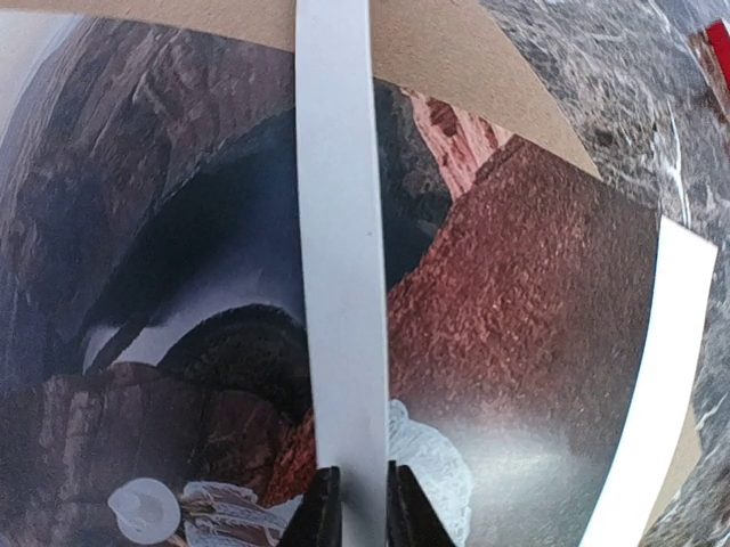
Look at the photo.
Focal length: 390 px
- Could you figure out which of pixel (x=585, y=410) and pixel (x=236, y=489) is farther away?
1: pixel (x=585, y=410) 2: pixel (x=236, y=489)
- 1
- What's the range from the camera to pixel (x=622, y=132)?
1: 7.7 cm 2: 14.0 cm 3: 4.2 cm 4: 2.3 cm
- 2
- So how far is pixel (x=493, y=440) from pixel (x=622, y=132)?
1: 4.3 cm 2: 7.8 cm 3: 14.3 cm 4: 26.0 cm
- 3
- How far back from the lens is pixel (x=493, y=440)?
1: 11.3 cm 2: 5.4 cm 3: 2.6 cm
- 1
